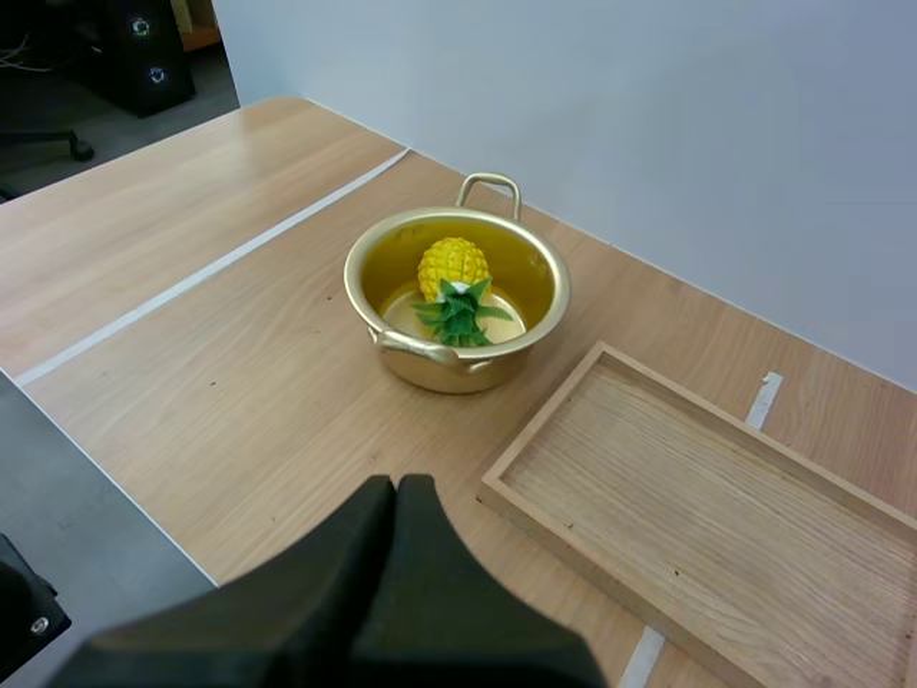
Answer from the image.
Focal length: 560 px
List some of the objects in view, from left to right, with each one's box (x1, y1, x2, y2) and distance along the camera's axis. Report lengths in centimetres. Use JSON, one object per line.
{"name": "black computer tower", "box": [69, 0, 195, 116], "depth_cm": 193.7}
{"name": "gold metal pot", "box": [344, 173, 570, 393], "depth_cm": 45.6}
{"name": "yellow toy pineapple", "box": [414, 238, 513, 347], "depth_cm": 43.1}
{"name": "wooden tray", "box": [481, 344, 917, 688], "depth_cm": 34.2}

